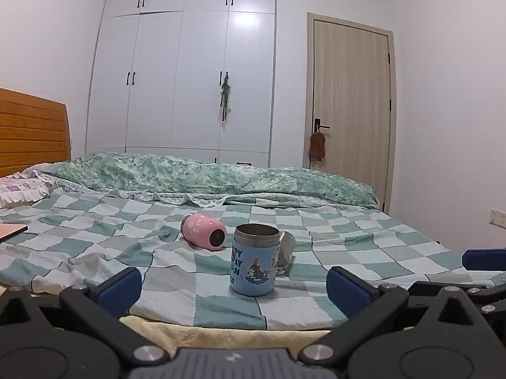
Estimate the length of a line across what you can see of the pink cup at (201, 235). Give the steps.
Real span: about 7.7 cm
Opposite edges: (198, 246), (208, 217)
Span in the image = sqrt((208 - 198)^2 + (246 - 217)^2) = 31 px
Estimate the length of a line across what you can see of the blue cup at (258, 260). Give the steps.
Real span: about 7.6 cm
Opposite edges: (231, 258), (277, 262)
Span in the image = sqrt((277 - 231)^2 + (262 - 258)^2) = 46 px
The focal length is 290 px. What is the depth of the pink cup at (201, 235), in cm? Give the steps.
Distance from the camera = focal length * real span / span in the image = 290 * 7.7 / 31 = 72.0 cm
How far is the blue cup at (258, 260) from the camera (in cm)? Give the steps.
Distance from the camera = focal length * real span / span in the image = 290 * 7.6 / 46 = 47.9 cm
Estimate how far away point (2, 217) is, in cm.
76.0
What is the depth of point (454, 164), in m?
1.60
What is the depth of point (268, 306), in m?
0.43
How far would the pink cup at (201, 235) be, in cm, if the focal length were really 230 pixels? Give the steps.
Distance from the camera = focal length * real span / span in the image = 230 * 7.7 / 31 = 57.1 cm
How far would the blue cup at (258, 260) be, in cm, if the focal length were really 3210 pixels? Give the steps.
Distance from the camera = focal length * real span / span in the image = 3210 * 7.6 / 46 = 530.3 cm
